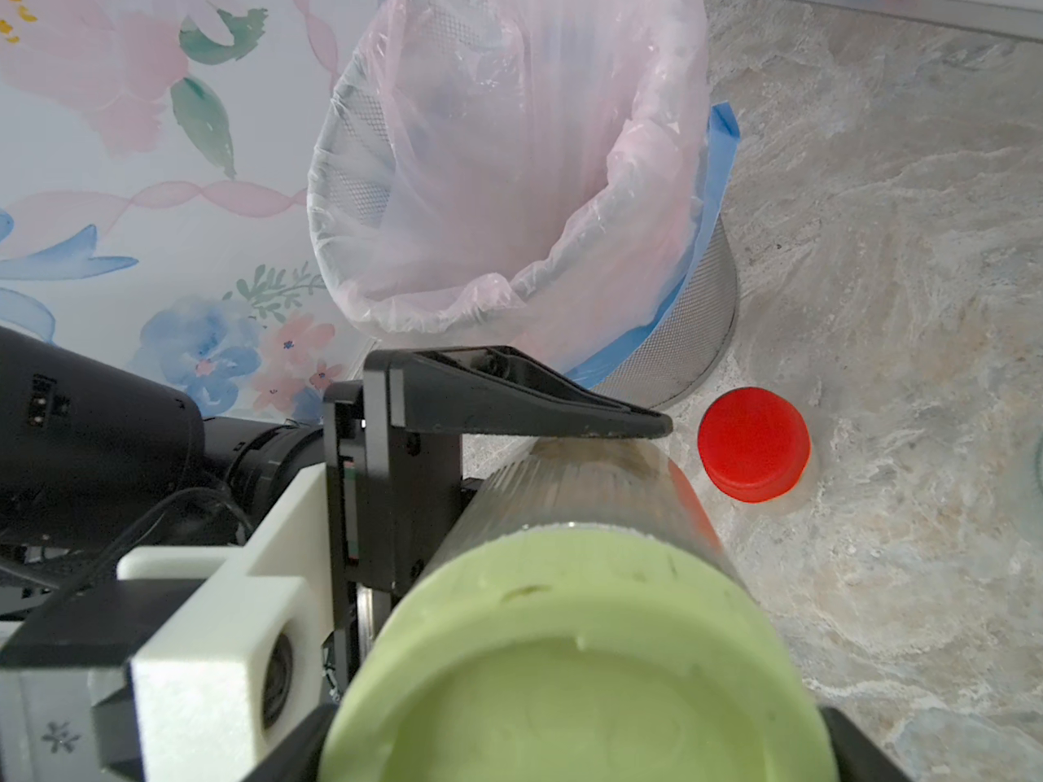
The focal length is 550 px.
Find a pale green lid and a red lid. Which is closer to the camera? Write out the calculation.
Pale green lid: at (579, 749), depth ≈ 8.1 cm
Red lid: at (752, 440), depth ≈ 35.9 cm
Compare the depths: 8.1 < 35.9
Closer: pale green lid
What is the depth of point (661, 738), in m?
0.081
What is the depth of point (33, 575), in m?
0.159
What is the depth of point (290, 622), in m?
0.113
